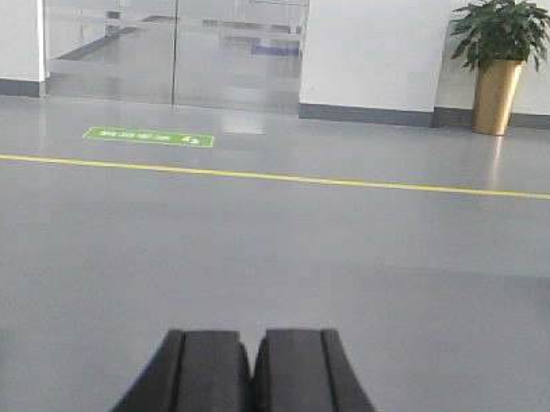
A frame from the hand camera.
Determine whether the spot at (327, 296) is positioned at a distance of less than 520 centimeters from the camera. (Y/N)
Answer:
Y
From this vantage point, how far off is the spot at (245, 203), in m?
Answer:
Roughly 2.869 meters from the viewpoint.
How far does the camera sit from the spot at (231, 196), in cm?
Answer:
292.8 centimeters, roughly.
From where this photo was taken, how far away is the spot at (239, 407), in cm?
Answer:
It's about 9.5 centimeters away.
